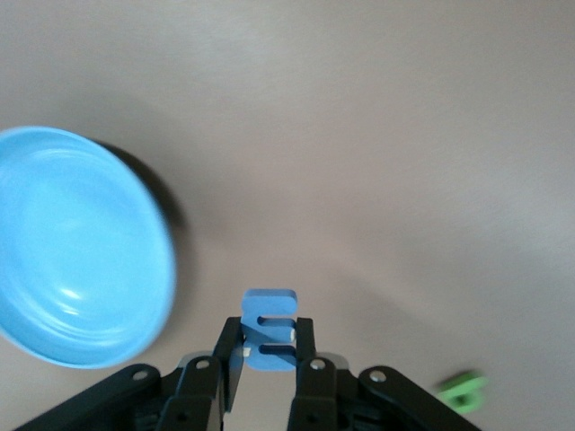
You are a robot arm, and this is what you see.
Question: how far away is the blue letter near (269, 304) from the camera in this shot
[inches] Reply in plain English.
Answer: The blue letter near (269, 304) is at a depth of 5.6in.

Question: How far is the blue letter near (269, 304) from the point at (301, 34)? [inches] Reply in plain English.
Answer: In the real scene, the blue letter near (269, 304) and the point at (301, 34) are separated by 7.3in, point to point.

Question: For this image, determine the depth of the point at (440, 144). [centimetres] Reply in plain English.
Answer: The distance between the lens and the point at (440, 144) is 23.3cm.

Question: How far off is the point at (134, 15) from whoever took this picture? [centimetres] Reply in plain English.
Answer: Measured from the camera, the point at (134, 15) is 25.0cm away.

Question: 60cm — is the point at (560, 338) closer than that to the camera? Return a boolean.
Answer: true

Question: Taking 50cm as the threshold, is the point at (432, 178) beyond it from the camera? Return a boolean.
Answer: false

